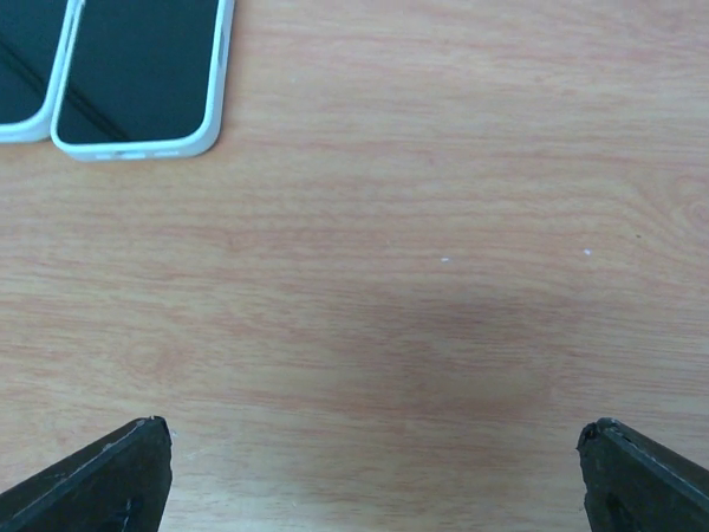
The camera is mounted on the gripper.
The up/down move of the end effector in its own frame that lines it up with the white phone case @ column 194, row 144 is 3.7 centimeters up.
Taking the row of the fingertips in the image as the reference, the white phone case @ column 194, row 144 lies above it.
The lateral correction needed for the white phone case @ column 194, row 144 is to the left.
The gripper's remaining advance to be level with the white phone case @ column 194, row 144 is 13.5 centimeters.
